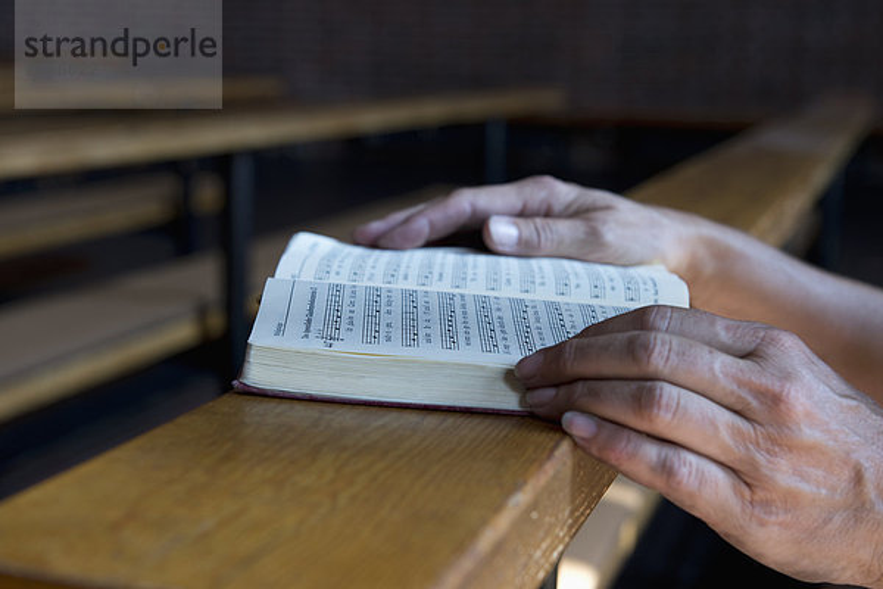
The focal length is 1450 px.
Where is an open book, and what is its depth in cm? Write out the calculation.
Pixel: (427, 321)
Endpoints: (250, 339), (688, 295)
Span in the image = √((688 - 250)² + (339 - 295)²) = 440 px
True span ≈ 18.5 cm
Depth = focal length × true span / span in the image = 1450 × 18.5 / 440 = 61.0 cm
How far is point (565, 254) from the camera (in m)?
0.723
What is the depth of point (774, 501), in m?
0.550
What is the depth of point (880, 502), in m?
0.571
